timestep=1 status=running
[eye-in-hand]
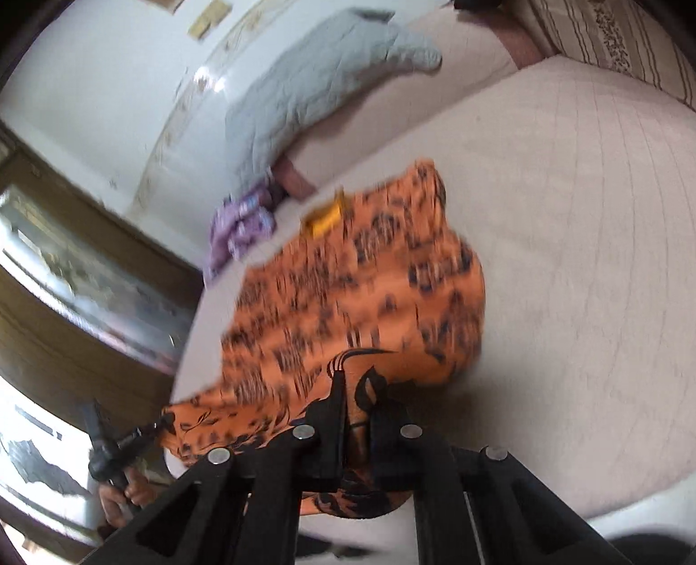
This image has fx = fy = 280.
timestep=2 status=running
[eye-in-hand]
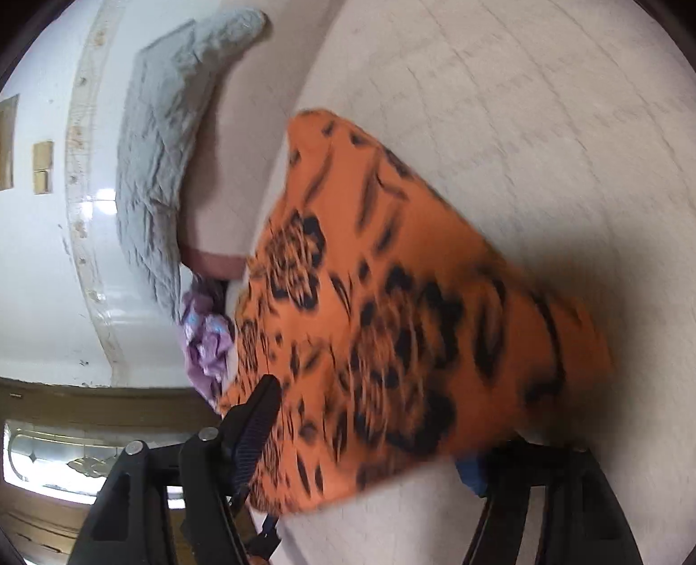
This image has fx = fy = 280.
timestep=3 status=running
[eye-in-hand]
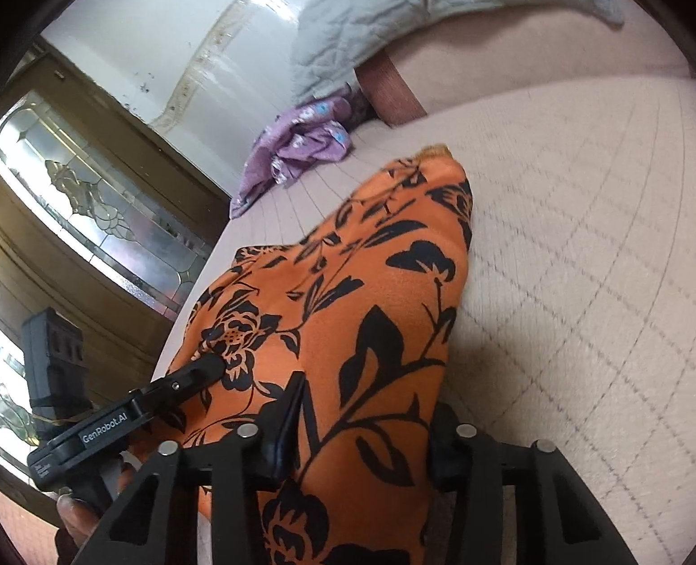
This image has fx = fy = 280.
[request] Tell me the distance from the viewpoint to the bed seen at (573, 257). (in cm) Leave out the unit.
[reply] 13.1
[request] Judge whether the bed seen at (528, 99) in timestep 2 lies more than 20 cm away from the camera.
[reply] No
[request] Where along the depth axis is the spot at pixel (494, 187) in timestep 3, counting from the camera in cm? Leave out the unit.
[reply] 21.0
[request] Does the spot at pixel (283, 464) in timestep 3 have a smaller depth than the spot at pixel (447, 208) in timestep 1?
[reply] Yes
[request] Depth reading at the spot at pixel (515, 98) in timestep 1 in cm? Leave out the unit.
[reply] 38.4
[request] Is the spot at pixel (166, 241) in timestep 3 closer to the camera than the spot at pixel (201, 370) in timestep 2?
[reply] No
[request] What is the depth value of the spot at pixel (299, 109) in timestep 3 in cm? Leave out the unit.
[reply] 48.1
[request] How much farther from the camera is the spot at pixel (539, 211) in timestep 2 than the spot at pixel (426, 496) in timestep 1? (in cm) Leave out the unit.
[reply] 3.1
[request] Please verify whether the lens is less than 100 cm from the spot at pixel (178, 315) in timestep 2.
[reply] Yes
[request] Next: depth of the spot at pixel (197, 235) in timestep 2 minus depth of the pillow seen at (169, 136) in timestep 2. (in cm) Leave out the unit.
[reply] 17.4
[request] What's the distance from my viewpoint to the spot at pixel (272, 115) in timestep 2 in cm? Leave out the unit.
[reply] 41.9
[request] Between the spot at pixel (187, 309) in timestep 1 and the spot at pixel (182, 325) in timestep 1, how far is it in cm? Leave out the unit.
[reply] 9.1
